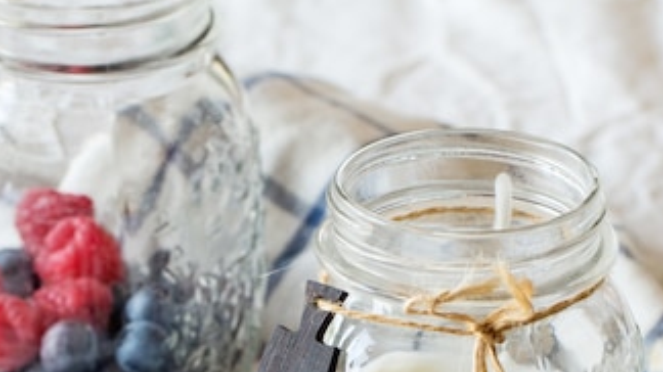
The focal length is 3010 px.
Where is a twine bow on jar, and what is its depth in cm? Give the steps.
Pixel: (475, 326)
Edges: (322, 305), (588, 297)
Apparent span = √((588 − 322)² + (305 − 297)²) = 266 px
Physical span ≈ 6.0 cm
Distance = focal length × physical span / apparent span = 3010 × 6.0 / 266 = 67.9 cm
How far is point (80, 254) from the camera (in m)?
0.801
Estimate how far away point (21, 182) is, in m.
0.817
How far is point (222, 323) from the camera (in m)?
0.828
